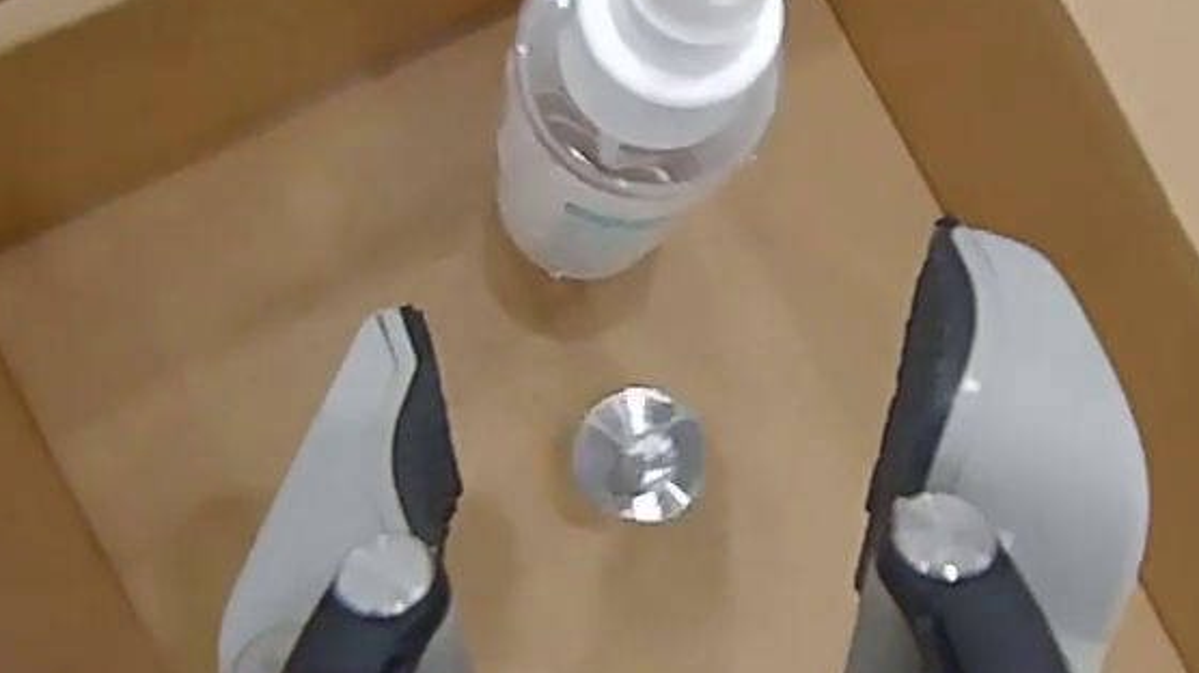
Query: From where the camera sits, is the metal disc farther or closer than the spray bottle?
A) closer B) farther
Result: B)
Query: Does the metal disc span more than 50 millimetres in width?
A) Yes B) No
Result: B)
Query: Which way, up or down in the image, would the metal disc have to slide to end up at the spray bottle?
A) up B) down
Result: A)
